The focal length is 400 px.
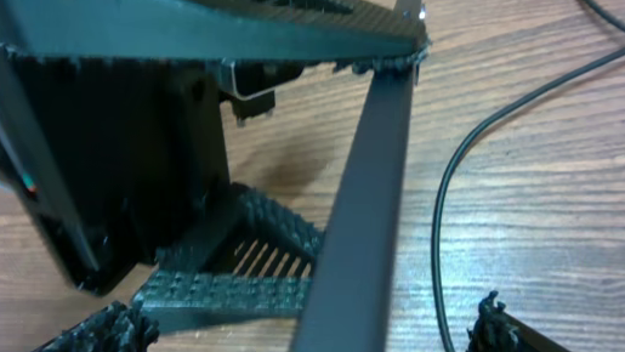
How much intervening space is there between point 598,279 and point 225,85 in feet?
0.721

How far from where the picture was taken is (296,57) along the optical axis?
0.243 feet

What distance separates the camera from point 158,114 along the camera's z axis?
0.408 feet

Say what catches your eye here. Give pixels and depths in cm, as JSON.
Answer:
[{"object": "charger", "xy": [439, 208], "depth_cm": 24.5}]

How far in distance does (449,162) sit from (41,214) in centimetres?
22.3

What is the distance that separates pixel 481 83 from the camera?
282 mm

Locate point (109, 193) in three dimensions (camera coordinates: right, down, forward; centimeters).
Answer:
(-5.6, 0.5, 10.8)

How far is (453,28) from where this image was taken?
0.309m

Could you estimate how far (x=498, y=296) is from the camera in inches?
8.61

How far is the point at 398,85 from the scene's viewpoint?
0.233 ft

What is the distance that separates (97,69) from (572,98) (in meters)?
0.281

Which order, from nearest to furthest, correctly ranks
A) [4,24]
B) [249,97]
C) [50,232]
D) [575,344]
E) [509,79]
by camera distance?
[4,24]
[50,232]
[249,97]
[575,344]
[509,79]

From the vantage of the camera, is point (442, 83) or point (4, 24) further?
point (442, 83)

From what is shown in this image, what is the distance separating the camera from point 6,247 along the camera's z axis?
0.306m

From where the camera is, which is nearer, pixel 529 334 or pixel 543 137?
pixel 529 334

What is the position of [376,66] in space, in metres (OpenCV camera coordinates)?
(0.012, -0.021, 0.075)

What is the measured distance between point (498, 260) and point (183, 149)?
0.186 meters

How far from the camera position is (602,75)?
0.264m
